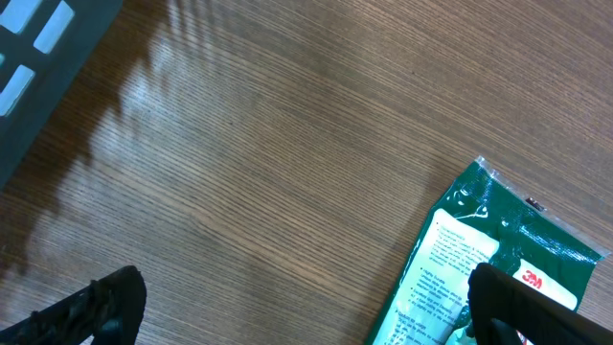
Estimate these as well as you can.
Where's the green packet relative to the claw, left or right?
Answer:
right
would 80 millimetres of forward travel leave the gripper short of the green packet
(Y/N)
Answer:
Y
